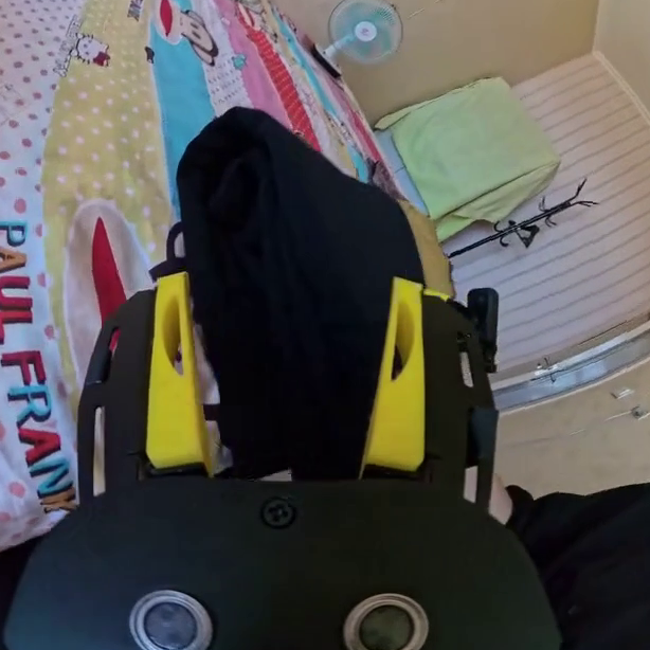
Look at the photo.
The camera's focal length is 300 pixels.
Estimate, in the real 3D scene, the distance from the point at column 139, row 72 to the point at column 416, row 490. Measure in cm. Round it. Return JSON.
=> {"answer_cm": 50}
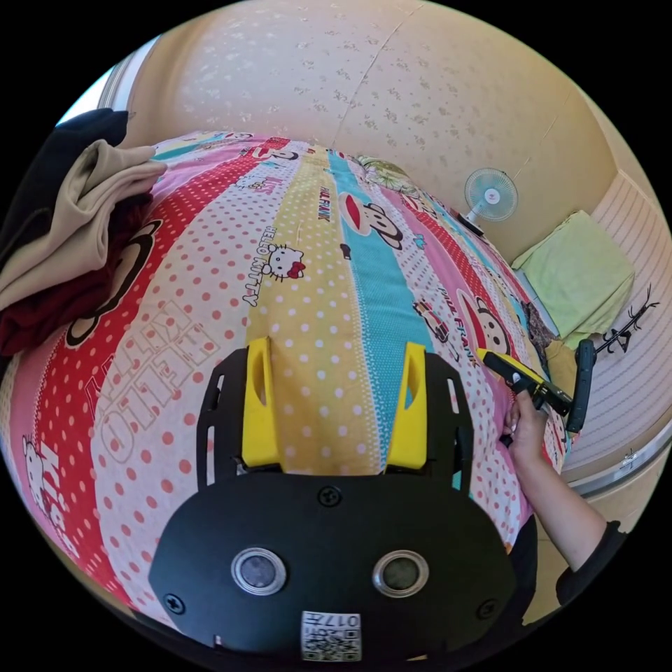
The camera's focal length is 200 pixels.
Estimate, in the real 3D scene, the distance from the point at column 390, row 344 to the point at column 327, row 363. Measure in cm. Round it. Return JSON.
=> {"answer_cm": 10}
